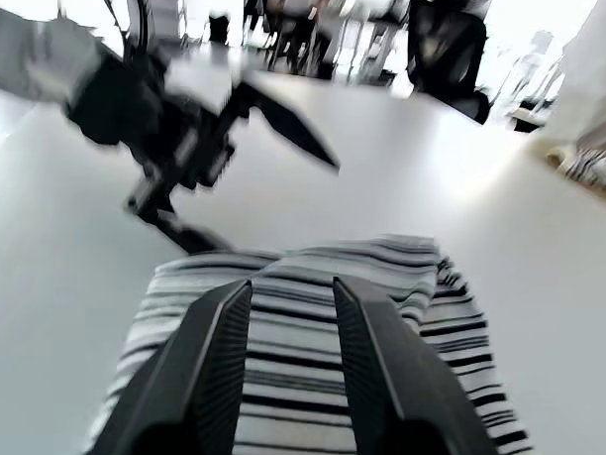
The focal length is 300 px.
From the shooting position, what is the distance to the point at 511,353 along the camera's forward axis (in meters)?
0.214

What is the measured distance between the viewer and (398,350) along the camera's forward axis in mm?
62

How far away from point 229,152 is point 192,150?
1.15 inches

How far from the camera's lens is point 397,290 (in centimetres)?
21.6

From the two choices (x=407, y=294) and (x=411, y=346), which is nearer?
(x=411, y=346)

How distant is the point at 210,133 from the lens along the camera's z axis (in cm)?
23.2

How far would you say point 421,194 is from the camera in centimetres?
41.7

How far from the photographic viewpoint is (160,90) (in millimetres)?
223

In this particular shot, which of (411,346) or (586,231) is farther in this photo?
(586,231)

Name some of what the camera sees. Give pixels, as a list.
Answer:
- shirt (288, 388)

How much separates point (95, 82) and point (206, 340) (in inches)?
8.28

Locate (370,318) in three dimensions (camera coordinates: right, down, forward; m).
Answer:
(0.016, 0.022, 0.069)

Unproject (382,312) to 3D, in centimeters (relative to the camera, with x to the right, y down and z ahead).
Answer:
(1.9, 2.1, 7.2)

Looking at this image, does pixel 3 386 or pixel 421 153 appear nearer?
pixel 3 386

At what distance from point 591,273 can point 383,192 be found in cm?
24.4

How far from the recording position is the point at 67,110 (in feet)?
0.668

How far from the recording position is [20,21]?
19.6 centimetres

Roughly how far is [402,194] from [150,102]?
31.0cm
